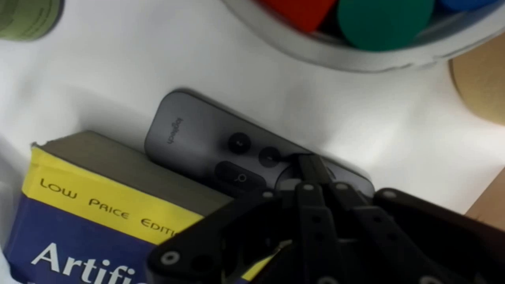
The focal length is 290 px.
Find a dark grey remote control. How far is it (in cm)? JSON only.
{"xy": [204, 143], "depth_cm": 16.9}
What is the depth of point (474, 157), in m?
0.18
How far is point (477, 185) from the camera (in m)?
0.19
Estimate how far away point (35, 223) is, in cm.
13.7
